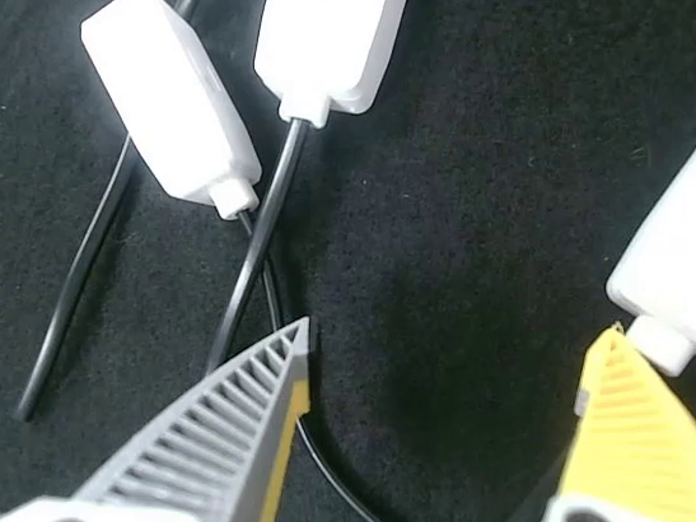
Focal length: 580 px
Depth-wise, of the surface at (607, 122) and the surface at (270, 372), the nearer is the surface at (270, 372).
By my estimate, the surface at (501, 489) is 134 millimeters from the camera.
The image puts the surface at (0, 78) at a depth of 184 millimeters.
The range from the camera to the surface at (393, 279) is 145 millimeters.
The real-world distance between the surface at (501, 489) and the surface at (591, 256) is approximately 57 millimeters.
The distance between the lens and the surface at (650, 120) is 135 millimeters.
The surface at (591, 256) appears at a camera distance of 135 millimeters.
